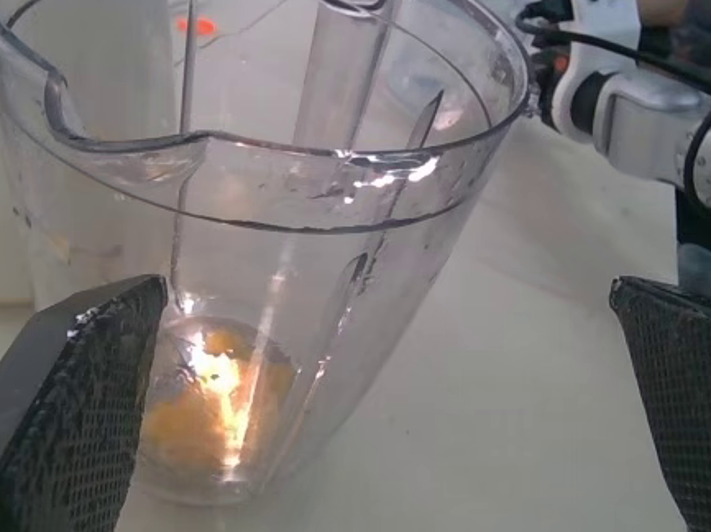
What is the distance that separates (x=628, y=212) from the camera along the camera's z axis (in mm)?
477

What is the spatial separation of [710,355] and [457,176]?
5.8 centimetres

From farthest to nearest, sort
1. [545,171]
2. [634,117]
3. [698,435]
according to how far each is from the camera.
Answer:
[545,171] > [634,117] > [698,435]

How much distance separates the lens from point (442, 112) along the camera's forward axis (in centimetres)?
18.7

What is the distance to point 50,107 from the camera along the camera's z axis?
98 millimetres

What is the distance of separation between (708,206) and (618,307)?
319mm

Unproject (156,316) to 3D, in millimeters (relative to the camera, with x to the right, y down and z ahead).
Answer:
(-29, 7, 94)

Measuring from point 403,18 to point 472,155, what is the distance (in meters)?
0.094

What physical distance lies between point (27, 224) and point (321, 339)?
0.232 ft

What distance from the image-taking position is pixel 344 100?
0.217 meters

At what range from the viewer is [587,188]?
19.21 inches

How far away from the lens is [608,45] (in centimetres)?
39.3

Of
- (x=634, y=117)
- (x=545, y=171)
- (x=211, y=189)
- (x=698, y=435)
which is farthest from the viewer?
(x=545, y=171)

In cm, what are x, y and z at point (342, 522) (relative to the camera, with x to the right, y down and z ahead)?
(-0.5, 10.1, 25.5)

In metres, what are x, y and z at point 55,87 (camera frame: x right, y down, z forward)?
(-0.048, -0.029, 0.100)

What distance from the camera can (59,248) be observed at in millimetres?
133

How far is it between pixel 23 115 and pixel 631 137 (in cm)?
36.3

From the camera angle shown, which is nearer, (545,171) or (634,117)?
(634,117)

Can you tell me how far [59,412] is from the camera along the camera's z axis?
2.47 inches

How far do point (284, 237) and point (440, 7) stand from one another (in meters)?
0.106

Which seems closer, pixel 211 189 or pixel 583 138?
pixel 211 189

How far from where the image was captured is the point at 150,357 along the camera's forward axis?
91 millimetres

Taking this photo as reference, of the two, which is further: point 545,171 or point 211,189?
point 545,171
